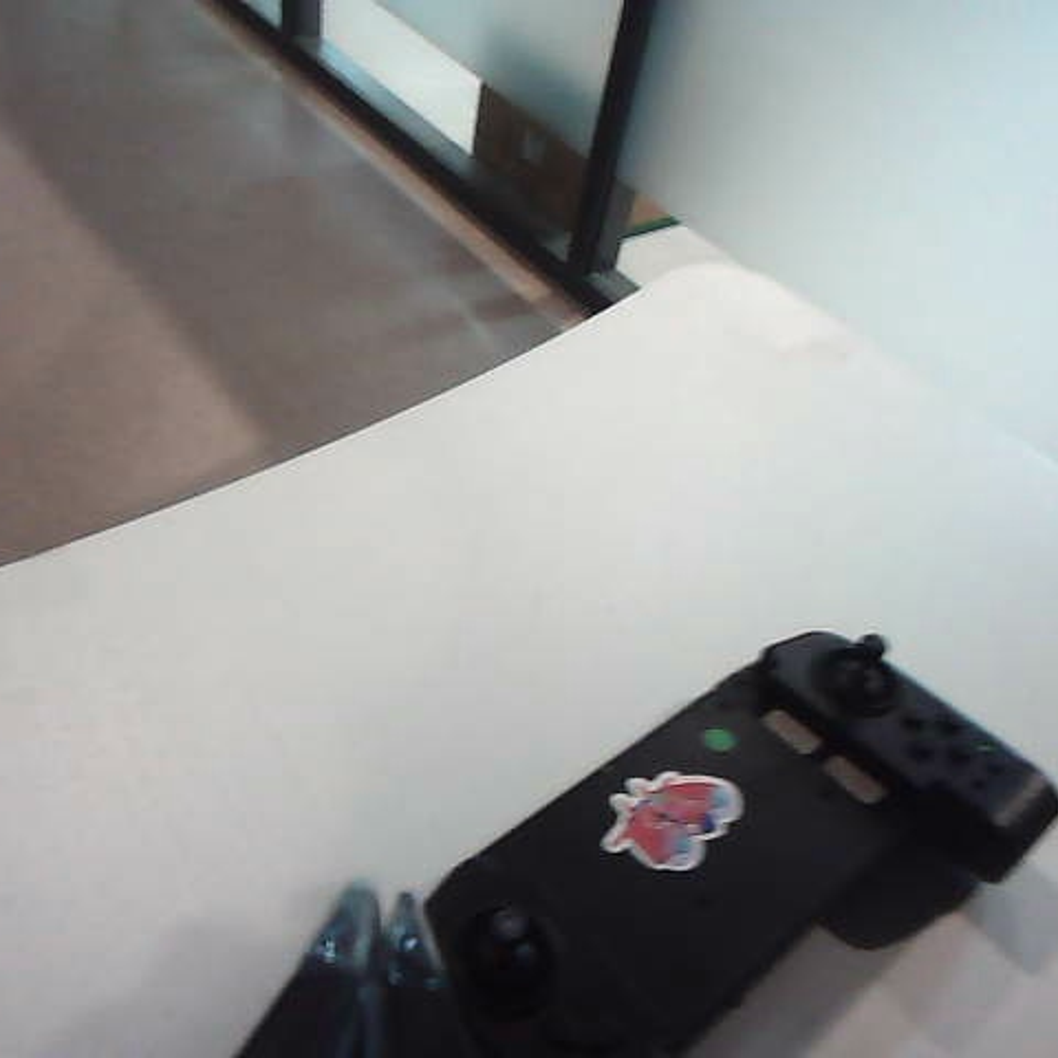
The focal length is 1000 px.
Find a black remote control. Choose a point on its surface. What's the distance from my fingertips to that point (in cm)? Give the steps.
Where the fingertips would meet: at (379, 933), depth ≈ 9.5 cm
Black remote control: at (818, 792), depth ≈ 34.4 cm
Forward = object depth − fingertip depth = 34.4 − 9.5 = 24.9 cm
Right of the fingertips ≈ 12.6 cm
Down from the fingertips ≈ 5.1 cm
Straight-line distance = √(forward² + right² + down²) = √(24.9² + 12.6² + 5.1²) = 28.4 cm
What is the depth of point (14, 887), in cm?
31.5
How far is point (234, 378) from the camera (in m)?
1.651
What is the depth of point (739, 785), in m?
0.344
